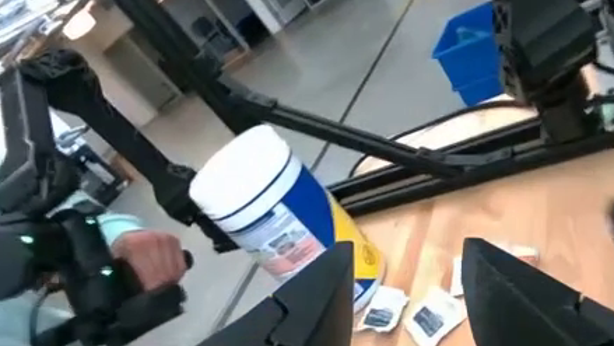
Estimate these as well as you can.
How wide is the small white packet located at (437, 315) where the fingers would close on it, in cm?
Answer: The small white packet located at (437, 315): about 5.2 cm.
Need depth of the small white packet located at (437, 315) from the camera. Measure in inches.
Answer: That's 16.8 in.
